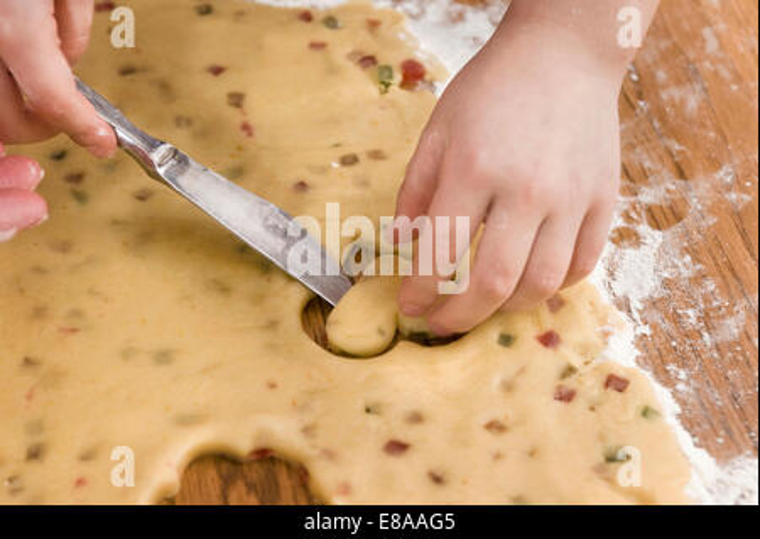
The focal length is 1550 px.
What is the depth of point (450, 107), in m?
0.593
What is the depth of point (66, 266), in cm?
62.1
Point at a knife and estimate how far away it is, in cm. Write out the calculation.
Pixel: (228, 205)
Edges: (76, 83), (347, 289)
Apparent span = sqrt((347 - 76)^2 + (289 - 83)^2) = 340 px
Real span ≈ 13.5 cm
Depth = focal length * real span / apparent span = 1550 * 13.5 / 340 = 61.5 cm
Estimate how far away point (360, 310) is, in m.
0.606
